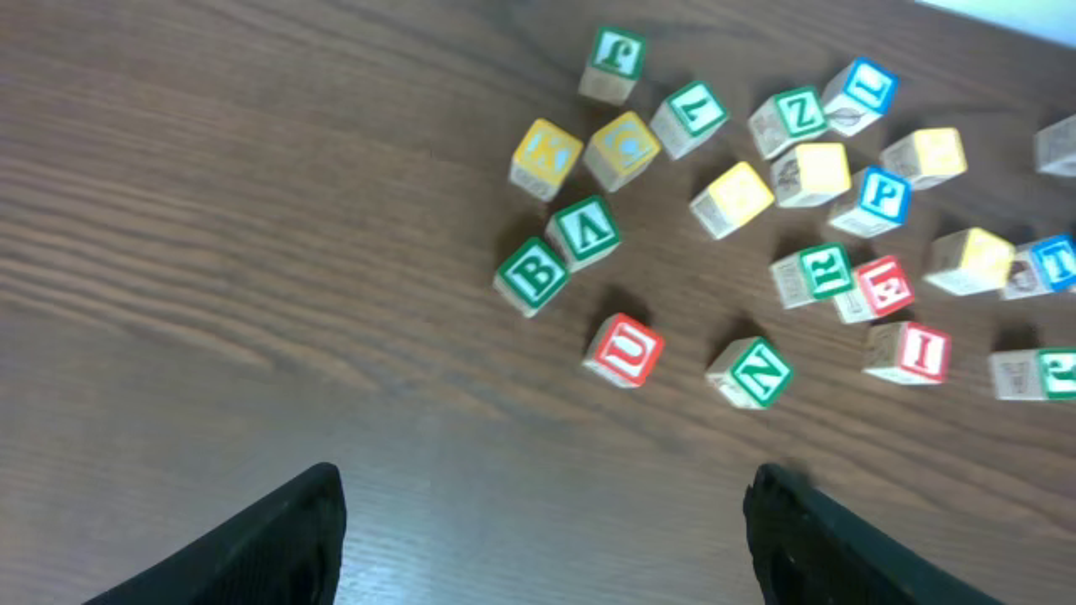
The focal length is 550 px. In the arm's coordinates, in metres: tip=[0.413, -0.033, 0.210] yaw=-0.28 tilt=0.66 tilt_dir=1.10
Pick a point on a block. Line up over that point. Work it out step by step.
Block: at (737, 195)
Where the gripper would land: (482, 436)
Error right in the image ≈ 0.142 m
Error up in the image ≈ 0.137 m
Image right, in the arm's axes = (cos(yaw), sin(yaw)) = (cos(-0.28), sin(-0.28)) = (0.961, -0.276)
Image up, in the arm's axes = (-sin(yaw), cos(yaw)) = (0.276, 0.961)
Move = error right × image right + error up × image up = 0.142 × (0.961, -0.276) + 0.137 × (0.276, 0.961) = (0.174, 0.092) m
Target = tip + move = (0.413, -0.033) + (0.174, 0.092) = (0.587, 0.059) m
Distance to move = √(0.174² + 0.092²) = 0.197 m
Lined up to begin with (within 0.02 m)? 0.197 ≥ 0.02, so no
